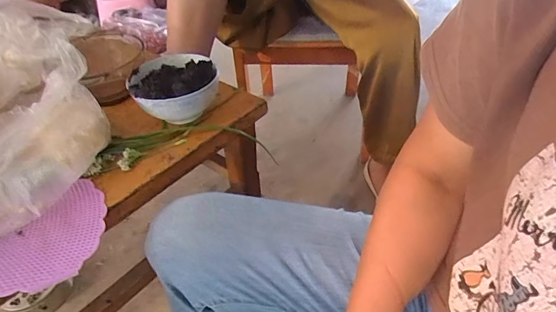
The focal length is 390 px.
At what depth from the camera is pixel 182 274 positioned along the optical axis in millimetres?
423

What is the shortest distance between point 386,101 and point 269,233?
1.684ft

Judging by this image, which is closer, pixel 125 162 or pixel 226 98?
pixel 125 162

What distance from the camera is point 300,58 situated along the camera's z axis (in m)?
0.980

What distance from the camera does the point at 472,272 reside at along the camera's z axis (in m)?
0.305

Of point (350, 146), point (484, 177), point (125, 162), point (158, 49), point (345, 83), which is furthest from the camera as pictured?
point (158, 49)

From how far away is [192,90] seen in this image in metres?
0.492

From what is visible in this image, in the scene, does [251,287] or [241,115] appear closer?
[251,287]

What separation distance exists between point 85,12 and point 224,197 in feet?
6.586

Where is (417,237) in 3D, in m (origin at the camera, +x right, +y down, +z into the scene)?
(0.134, 0.079, 0.371)

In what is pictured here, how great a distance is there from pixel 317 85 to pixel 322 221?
1.082 meters

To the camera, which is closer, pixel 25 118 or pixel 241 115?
pixel 25 118

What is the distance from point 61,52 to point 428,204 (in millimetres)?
476

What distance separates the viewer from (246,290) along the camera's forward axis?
431mm

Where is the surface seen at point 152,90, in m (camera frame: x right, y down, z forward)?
(-0.160, -0.084, 0.493)

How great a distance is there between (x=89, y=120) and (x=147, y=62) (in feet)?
0.443

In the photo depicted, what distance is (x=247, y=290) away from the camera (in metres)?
0.432

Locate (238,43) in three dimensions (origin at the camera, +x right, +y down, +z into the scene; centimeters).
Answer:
(-9.2, -26.3, 90.0)

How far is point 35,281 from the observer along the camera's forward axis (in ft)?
1.212

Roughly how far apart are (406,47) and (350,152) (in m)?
0.481

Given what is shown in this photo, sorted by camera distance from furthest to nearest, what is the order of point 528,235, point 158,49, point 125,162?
point 158,49, point 125,162, point 528,235

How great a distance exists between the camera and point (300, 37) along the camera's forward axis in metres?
0.901

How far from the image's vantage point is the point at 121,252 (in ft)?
3.166
